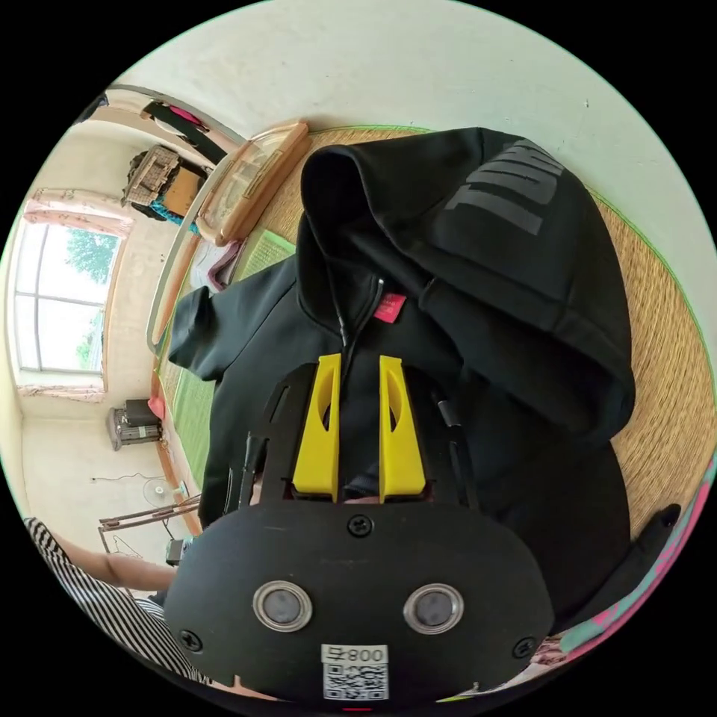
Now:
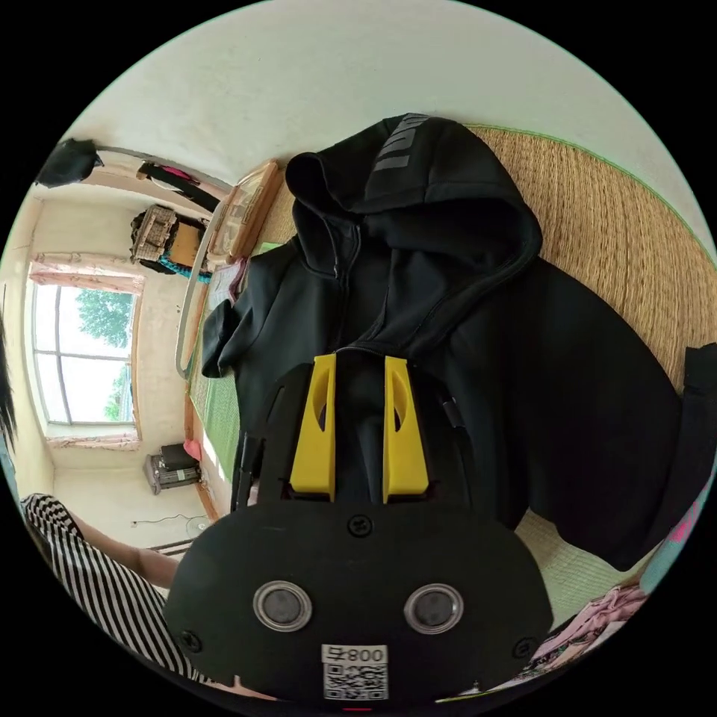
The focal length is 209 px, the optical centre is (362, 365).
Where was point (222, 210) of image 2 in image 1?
[226, 166]
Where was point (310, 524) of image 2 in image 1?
on the gripper
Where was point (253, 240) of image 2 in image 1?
[254, 219]
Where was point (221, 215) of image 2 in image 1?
[223, 173]
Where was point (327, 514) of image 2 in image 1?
on the gripper
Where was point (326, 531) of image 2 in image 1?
on the gripper
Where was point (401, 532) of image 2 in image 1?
on the gripper
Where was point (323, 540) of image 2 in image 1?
on the gripper
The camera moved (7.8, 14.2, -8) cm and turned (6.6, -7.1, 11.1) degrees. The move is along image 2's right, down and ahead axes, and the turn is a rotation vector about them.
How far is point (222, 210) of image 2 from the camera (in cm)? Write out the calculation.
In image 1: (226, 166)
Lens distortion: too large to triangulate
Depth by eye ≈ 65.8 cm
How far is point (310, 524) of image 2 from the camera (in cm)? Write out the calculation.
In image 1: it moves with the camera, so can't triangulate
Depth by eye ≈ 4.5 cm
